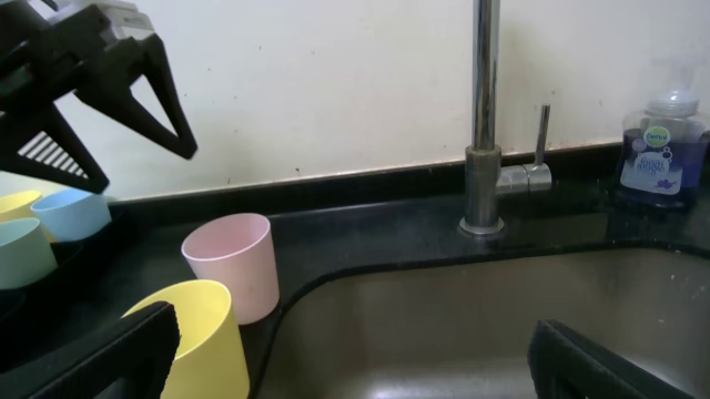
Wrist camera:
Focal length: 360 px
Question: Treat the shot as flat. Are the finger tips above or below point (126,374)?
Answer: above

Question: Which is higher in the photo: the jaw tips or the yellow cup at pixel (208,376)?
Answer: the jaw tips

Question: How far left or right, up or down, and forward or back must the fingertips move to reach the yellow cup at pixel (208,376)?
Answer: 88 mm to the left, 115 mm down and 69 mm forward

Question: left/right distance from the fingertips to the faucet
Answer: 143 mm to the right

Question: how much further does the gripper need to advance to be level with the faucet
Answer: ~286 mm

